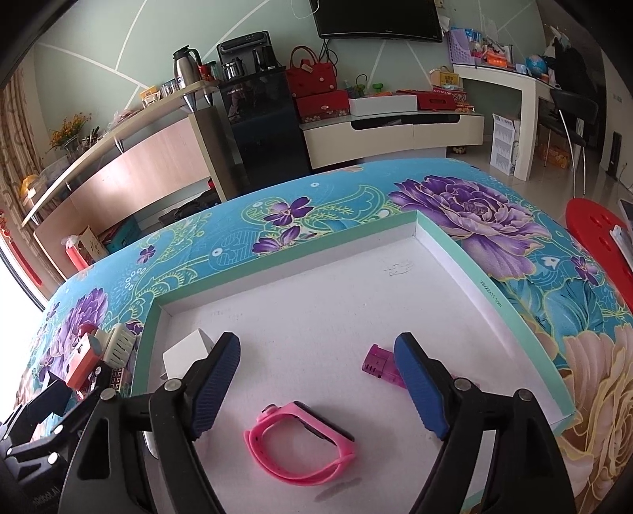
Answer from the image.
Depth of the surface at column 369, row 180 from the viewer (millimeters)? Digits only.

337

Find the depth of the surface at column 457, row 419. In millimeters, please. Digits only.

53

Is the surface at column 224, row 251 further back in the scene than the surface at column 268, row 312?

yes

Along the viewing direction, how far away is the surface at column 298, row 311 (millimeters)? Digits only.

203

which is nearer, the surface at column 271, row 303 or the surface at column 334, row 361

surface at column 334, row 361

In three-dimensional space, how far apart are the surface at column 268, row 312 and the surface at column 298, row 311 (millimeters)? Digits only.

28

